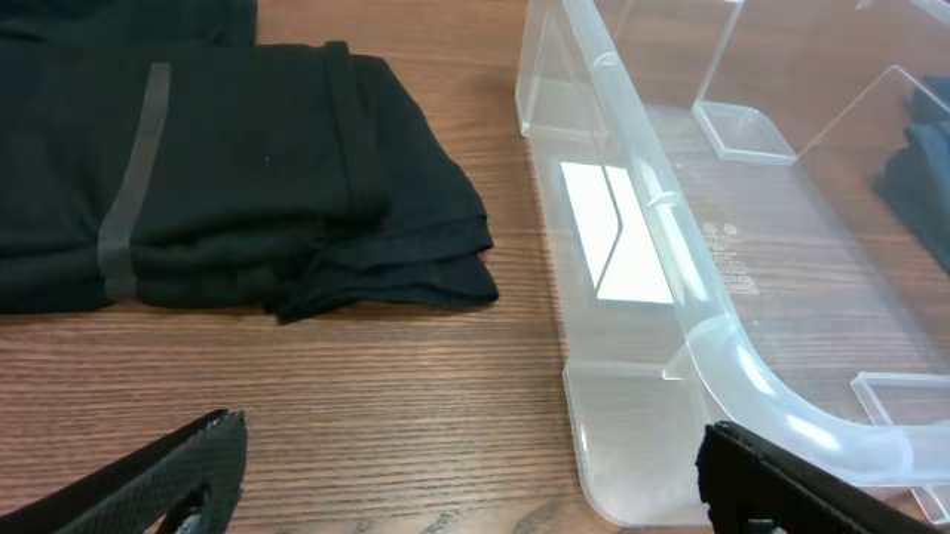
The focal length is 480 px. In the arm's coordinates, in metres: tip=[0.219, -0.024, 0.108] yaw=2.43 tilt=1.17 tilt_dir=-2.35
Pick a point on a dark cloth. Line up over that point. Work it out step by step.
Dark cloth: pixel (312, 214)
Going straight down, the gripper lands: below the picture
Error right in the picture ≈ -0.065 m
Error up in the picture ≈ 0.127 m
Picture right, in the arm's axes = (cos(yaw), sin(yaw)) = (cos(2.43), sin(2.43)) = (-0.757, 0.653)
Picture up, in the arm's axes = (-sin(yaw), cos(yaw)) = (-0.653, -0.757)
Move = error right × picture right + error up × picture up = -0.065 × (-0.757, 0.653) + 0.127 × (-0.653, -0.757) = (-0.034, -0.139) m
Target = tip + move = (0.219, -0.024) + (-0.034, -0.139) = (0.185, -0.163) m
Distance to move = √((-0.034)² + (-0.139)²) = 0.143 m
Lined up before moving (within 0.02 m)? 0.143 ≥ 0.02, so no
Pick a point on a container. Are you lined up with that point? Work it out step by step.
Container: pixel (736, 131)
Going straight down, the gripper lands: below the picture
Error right in the picture ≈ 0.253 m
Error up in the picture ≈ 0.338 m
Picture right, in the arm's axes = (cos(yaw), sin(yaw)) = (cos(2.43), sin(2.43)) = (-0.757, 0.653)
Picture up, in the arm's axes = (-sin(yaw), cos(yaw)) = (-0.653, -0.757)
Move = error right × picture right + error up × picture up = 0.253 × (-0.757, 0.653) + 0.338 × (-0.653, -0.757) = (-0.412, -0.091) m
Target = tip + move = (0.219, -0.024) + (-0.412, -0.091) = (-0.193, -0.115) m
Distance to move = √((-0.412)² + (-0.091)²) = 0.422 m
Lined up (within 0.02 m)? 0.422 ≥ 0.02, so no
